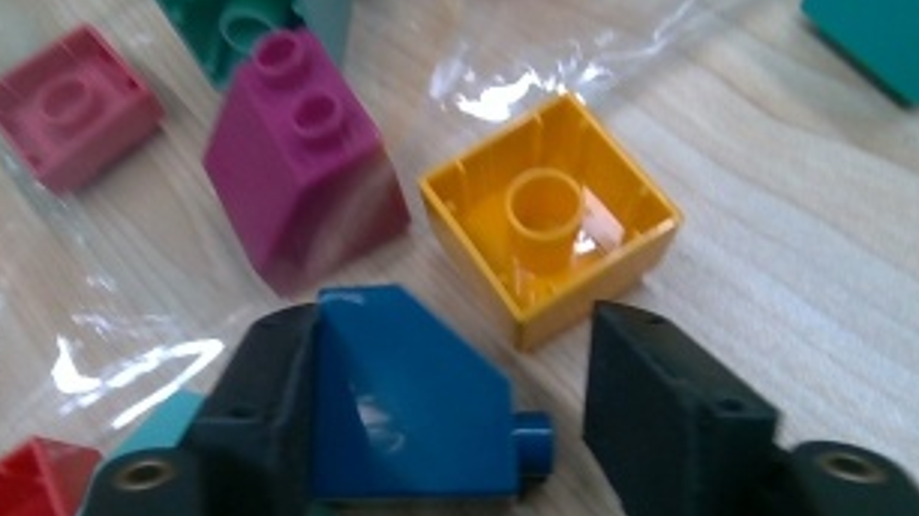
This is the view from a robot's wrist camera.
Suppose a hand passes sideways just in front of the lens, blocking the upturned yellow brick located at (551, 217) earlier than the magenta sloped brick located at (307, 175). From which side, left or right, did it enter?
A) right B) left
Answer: A
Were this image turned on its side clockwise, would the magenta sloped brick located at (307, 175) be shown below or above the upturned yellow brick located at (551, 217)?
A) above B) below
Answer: A
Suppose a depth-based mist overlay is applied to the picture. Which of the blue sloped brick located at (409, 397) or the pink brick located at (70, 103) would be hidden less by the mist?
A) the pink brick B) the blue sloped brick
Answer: B
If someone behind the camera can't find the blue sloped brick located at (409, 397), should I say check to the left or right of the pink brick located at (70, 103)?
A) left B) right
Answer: B
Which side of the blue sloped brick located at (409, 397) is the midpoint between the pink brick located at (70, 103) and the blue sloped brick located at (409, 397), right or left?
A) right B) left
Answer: B
